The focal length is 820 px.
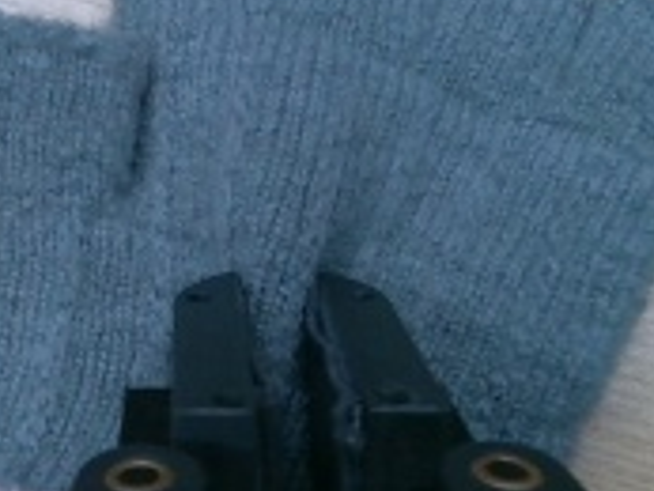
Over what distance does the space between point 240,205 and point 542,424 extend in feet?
0.146

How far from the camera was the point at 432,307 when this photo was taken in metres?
0.105

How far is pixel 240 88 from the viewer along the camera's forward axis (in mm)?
108

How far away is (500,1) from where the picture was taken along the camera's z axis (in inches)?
4.81

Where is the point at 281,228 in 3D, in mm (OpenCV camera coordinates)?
(-6, -2, 101)

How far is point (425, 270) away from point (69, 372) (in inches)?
1.81

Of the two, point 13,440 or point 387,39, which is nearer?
point 13,440

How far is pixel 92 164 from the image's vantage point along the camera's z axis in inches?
4.06

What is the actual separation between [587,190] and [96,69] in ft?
0.214

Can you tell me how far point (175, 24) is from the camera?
11.3cm

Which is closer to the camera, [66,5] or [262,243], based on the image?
[262,243]

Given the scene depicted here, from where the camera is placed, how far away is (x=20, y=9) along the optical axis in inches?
5.02

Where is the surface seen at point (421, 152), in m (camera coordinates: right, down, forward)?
(0.012, -0.012, 0.113)

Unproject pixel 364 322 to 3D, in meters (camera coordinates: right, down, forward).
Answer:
(0.004, 0.008, 0.089)

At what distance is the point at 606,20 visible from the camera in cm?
12.1

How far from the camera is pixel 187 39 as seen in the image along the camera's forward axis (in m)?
0.112

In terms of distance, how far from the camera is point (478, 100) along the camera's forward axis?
117mm

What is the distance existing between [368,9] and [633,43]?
0.036m

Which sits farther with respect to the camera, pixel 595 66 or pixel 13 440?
pixel 595 66
